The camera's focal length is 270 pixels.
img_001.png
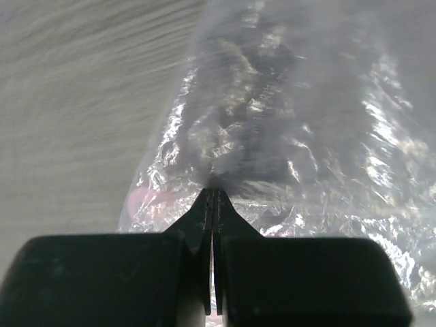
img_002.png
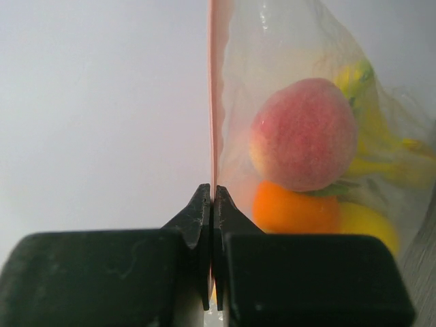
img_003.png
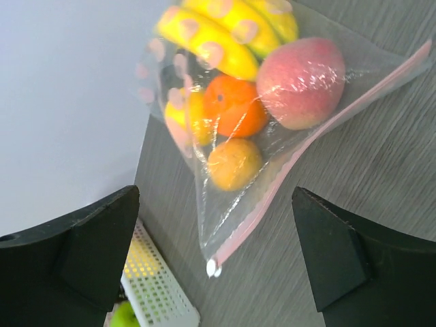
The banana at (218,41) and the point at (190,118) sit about 81 millimetres from each other.
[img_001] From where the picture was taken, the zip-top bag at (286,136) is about 128 millimetres away.
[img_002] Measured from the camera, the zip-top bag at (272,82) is 288 millimetres away.
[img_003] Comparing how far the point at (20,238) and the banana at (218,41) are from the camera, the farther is the banana at (218,41).
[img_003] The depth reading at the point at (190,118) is 286 millimetres.
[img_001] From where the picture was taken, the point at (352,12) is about 97 millimetres away.
